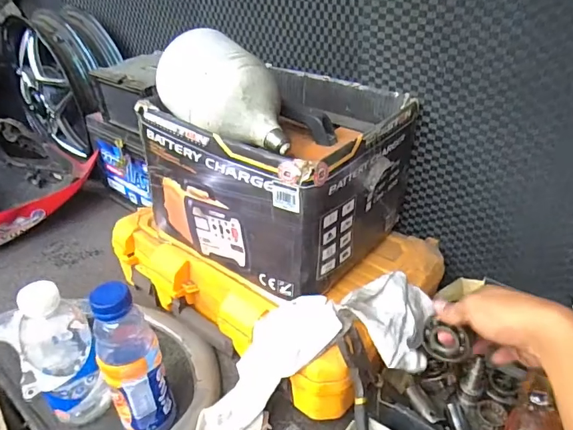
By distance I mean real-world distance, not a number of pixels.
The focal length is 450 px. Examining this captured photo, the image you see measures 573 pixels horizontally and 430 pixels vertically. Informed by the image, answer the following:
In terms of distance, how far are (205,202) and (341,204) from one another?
0.548 feet

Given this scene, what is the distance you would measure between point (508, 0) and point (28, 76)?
3.177 feet

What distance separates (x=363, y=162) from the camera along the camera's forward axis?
52.9 cm

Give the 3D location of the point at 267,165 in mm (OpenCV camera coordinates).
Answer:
(-20, -52, 472)

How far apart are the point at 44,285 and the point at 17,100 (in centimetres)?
80.7

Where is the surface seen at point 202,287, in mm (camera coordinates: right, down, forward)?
(-122, 106, 654)

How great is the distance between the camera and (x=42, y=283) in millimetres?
498

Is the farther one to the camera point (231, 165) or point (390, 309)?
point (390, 309)

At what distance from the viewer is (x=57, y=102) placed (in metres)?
1.003

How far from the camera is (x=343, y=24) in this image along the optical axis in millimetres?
646

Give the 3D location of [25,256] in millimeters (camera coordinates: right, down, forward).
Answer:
(-498, 79, 861)

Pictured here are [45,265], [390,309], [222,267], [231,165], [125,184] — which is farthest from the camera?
[125,184]

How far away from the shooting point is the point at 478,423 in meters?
0.545

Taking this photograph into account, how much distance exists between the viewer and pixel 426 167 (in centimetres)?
66.3

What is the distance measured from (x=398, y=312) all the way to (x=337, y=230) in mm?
127

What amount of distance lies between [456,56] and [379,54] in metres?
0.107

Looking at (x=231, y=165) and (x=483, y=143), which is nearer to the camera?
(x=231, y=165)

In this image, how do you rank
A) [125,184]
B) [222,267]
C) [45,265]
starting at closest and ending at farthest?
[222,267]
[45,265]
[125,184]

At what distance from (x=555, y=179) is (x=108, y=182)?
837mm

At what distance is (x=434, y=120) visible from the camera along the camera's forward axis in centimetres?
62.0

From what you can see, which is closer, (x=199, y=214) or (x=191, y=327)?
(x=199, y=214)

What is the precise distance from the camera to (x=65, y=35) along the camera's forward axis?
37.36 inches

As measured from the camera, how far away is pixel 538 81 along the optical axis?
1.692 feet
